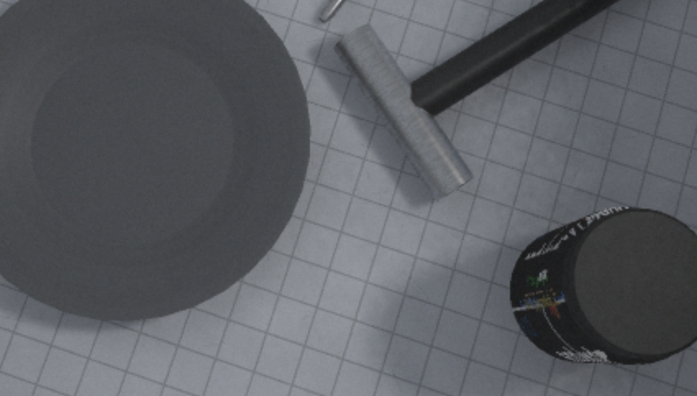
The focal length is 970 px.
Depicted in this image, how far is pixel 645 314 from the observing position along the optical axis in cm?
47.1

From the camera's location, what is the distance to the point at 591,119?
60.0 cm

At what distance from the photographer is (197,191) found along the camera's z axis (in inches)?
22.41

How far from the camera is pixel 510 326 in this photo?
57.7 centimetres

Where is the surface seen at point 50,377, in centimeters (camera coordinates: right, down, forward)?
(-17.2, 10.3, 55.0)

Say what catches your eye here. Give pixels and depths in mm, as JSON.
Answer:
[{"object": "jar", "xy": [615, 288], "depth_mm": 472}, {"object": "plate", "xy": [127, 142], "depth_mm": 570}, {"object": "hammer", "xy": [542, 25], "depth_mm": 580}]

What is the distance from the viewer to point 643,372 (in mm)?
579

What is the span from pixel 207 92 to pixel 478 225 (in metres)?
0.180

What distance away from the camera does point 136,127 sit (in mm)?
572

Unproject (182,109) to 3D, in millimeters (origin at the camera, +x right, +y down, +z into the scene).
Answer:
(-100, -53, 576)

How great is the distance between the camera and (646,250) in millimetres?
476

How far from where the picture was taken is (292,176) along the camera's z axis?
0.558 metres
